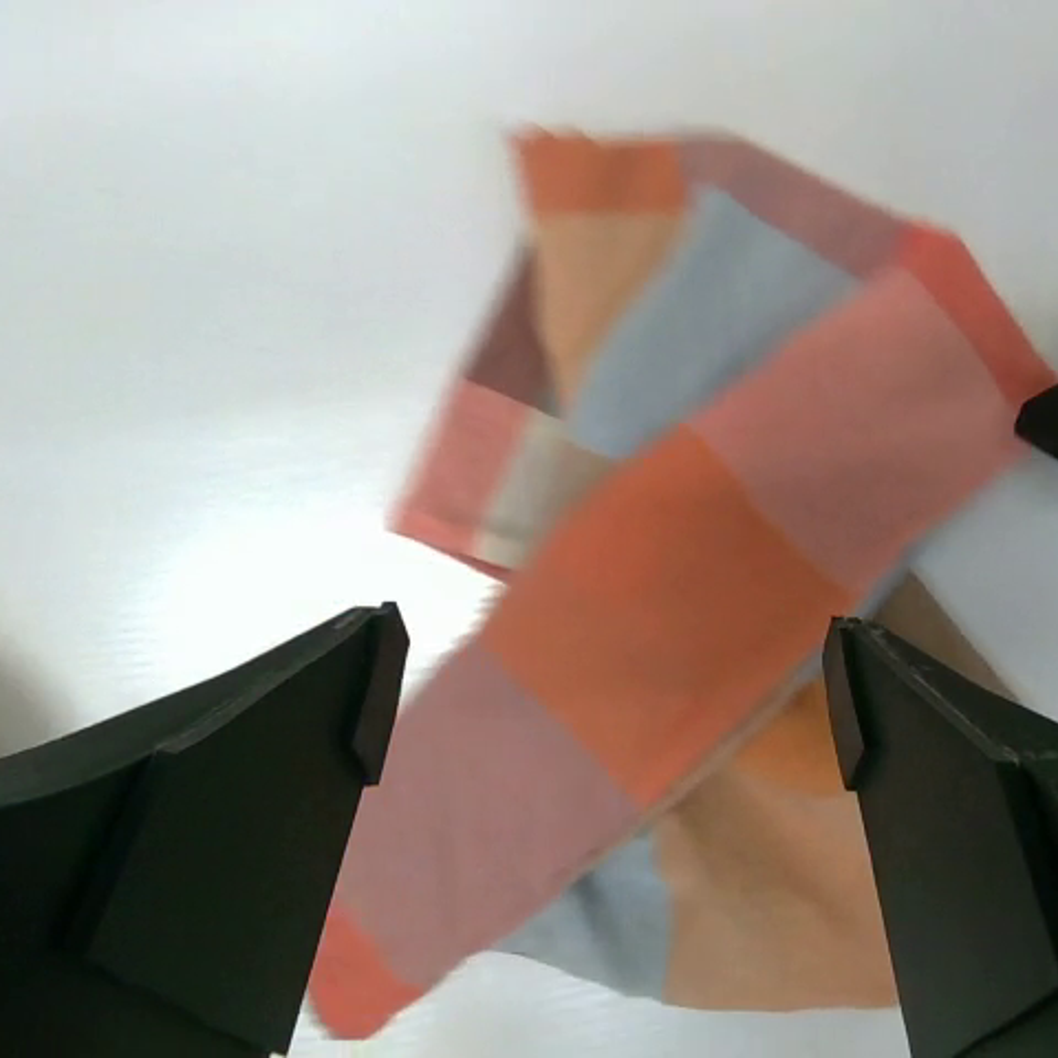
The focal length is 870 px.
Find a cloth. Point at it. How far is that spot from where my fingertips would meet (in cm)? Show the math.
Where the fingertips would meet: pixel (608, 634), depth ≈ 14.9 cm
Cloth: pixel (743, 375), depth ≈ 31.3 cm
Forward = object depth − fingertip depth = 31.3 − 14.9 = 16.4 cm
Right of the fingertips ≈ 4.2 cm
Down from the fingertips ≈ -7.5 cm
Distance = √(forward² + right² + down²) = √(16.4² + 4.2² + (-7.5)²) = 18.5 cm
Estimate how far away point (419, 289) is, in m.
0.334
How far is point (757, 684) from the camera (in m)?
0.298
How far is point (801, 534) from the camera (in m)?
0.306
